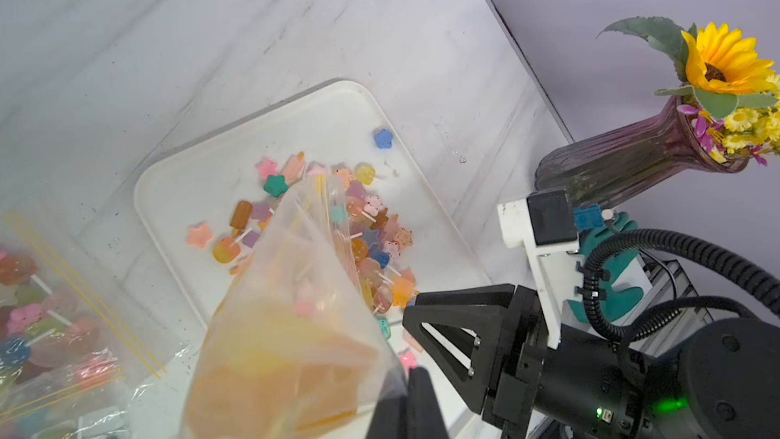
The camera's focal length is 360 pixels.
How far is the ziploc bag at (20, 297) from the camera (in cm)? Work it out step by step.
True size ≈ 12.7 cm
Edge pixels: (2, 215), (38, 375)
Size in the image = √((38 - 2)² + (375 - 215)²) = 164 px
Distance from the camera = focal length · true size / size in the image = 360 · 12.7 / 164 = 27.9 cm
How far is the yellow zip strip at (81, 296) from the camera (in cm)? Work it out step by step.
True size ≈ 17.9 cm
Edge pixels: (4, 216), (160, 377)
Size in the image = √((160 - 4)² + (377 - 216)²) = 224 px
Distance from the camera = focal length · true size / size in the image = 360 · 17.9 / 224 = 28.8 cm
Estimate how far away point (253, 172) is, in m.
0.38
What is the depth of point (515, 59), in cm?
58.8
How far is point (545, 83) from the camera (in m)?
0.65
